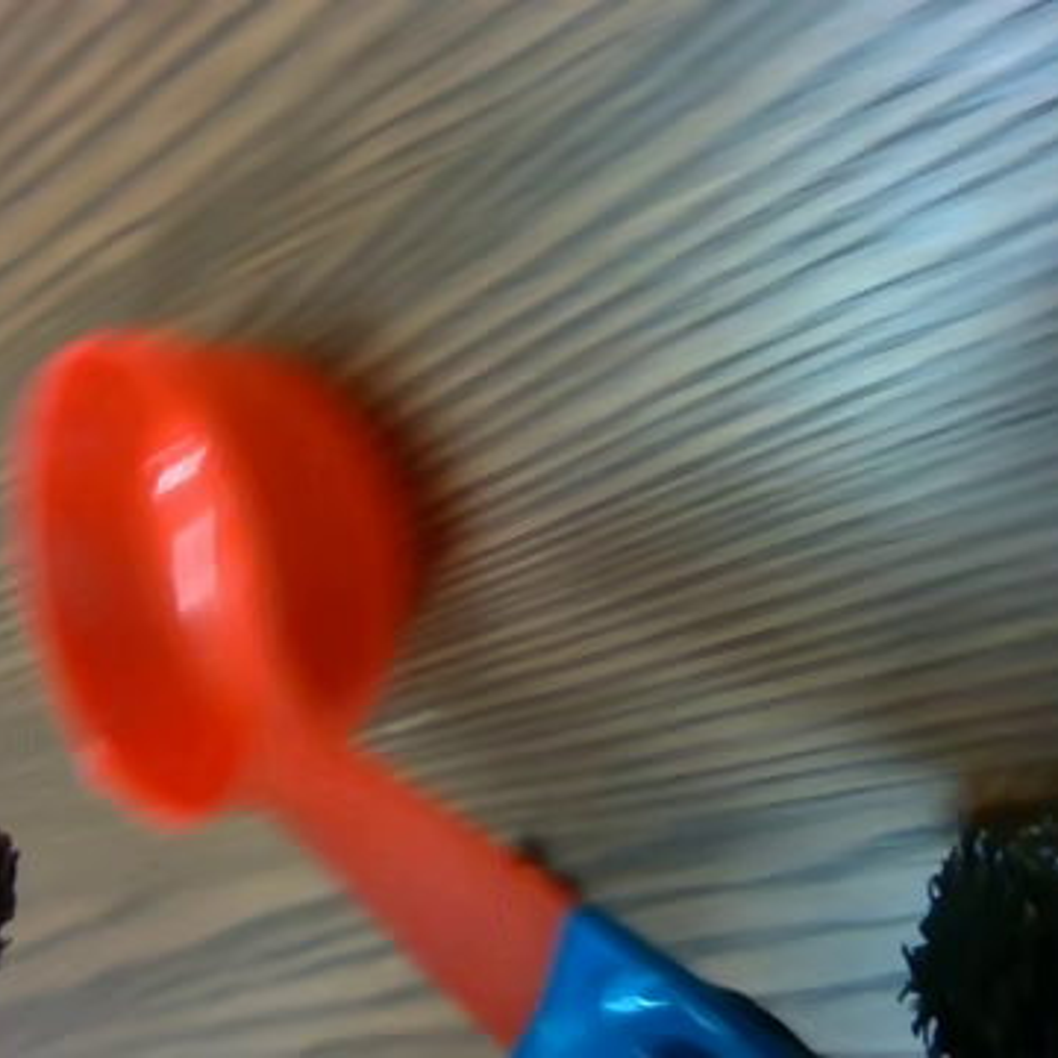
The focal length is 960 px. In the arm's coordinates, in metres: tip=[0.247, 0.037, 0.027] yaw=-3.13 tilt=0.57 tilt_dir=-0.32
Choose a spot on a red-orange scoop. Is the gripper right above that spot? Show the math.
Red-orange scoop: pixel (151, 556)
Going straight down, the gripper lands at: (632, 725)
Error right in the image ≈ -0.071 m
Error up in the image ≈ 0.017 m
Image right, in the arm's axes = (cos(yaw), sin(yaw)) = (cos(-3.13), sin(-3.13)) = (-1.000, -0.012)
Image up, in the arm's axes = (-sin(yaw), cos(yaw)) = (0.012, -1.000)
Move = error right × image right + error up × image up = -0.071 × (-1.000, -0.012) + 0.017 × (0.012, -1.000) = (0.071, -0.016) m
Goal = tip + move = (0.247, 0.037) + (0.071, -0.016) = (0.318, 0.021) m
Length of the move = √(0.071² + (-0.016)²) = 0.073 m
Lined up (within 0.02 m)? 0.073 ≥ 0.02, so no
